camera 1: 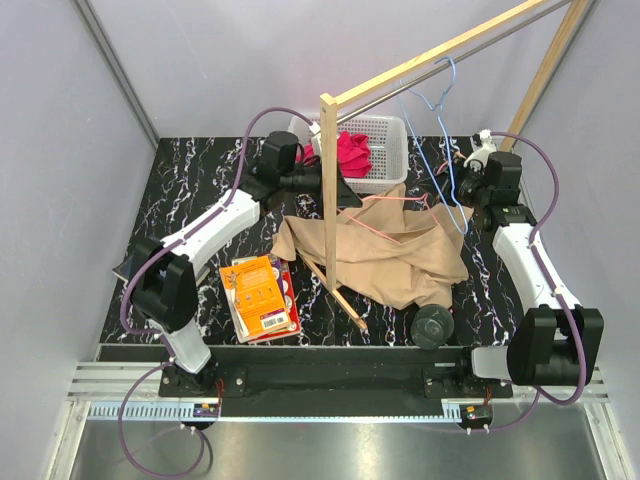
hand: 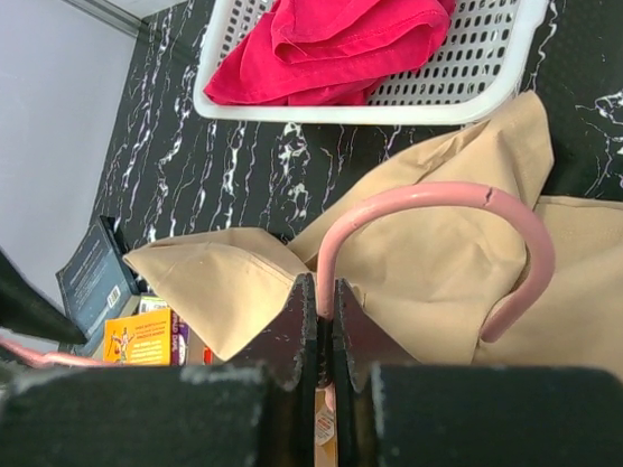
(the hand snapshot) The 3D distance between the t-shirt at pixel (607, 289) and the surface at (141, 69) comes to 828 mm.
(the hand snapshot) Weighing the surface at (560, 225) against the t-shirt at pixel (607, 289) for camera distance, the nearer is the t-shirt at pixel (607, 289).
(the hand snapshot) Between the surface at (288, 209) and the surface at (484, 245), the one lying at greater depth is the surface at (288, 209).
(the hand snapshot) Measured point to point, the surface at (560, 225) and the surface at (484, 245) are 54 mm apart.
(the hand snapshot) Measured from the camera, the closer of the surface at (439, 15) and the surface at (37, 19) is the surface at (439, 15).
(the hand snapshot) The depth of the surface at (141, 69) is 824 mm.
